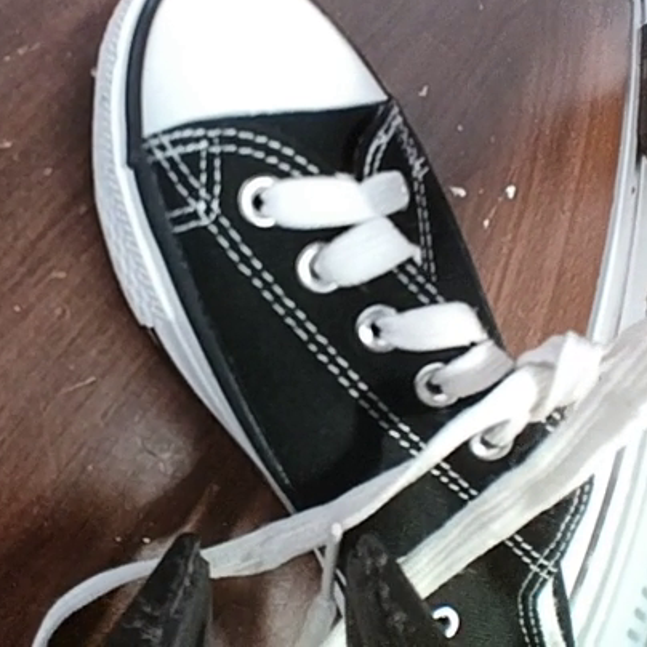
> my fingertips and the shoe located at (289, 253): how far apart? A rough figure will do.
I estimate 6 cm.
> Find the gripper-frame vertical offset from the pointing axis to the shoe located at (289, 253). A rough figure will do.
You'd move 5 cm up.
